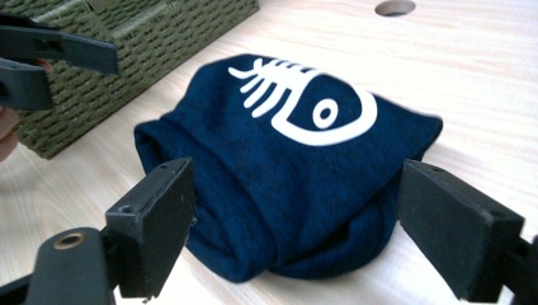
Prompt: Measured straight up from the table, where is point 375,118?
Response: Its height is 5.4 cm.

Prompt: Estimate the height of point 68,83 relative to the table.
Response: It's 6.0 cm up.

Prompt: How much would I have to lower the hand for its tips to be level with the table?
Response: The tips are 9.7 cm up.

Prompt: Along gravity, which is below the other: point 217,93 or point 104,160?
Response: Point 104,160 is lower.

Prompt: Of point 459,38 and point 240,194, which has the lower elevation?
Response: Point 459,38 is lower.

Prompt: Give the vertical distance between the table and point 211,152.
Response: Its height is 4.1 cm.

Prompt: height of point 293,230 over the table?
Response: Its height is 3.4 cm.

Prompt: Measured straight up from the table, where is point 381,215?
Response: Its height is 2.2 cm.

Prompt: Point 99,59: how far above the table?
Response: It's 10.4 cm up.

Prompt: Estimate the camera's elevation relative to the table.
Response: The camera is at 18.6 cm.

